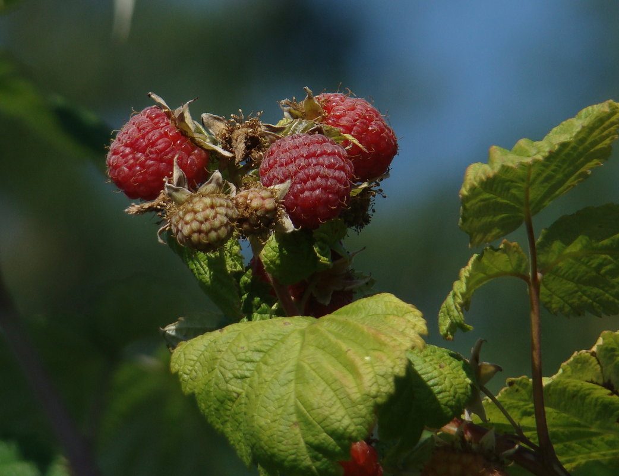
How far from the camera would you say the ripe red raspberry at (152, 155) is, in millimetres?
~197 millimetres.
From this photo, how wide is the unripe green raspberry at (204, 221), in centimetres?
~1.1 centimetres.
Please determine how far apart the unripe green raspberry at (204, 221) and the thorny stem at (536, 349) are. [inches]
~2.4 inches.
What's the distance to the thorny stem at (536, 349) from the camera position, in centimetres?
~19.4 centimetres.
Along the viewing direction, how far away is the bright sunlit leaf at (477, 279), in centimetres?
~19.8 centimetres.
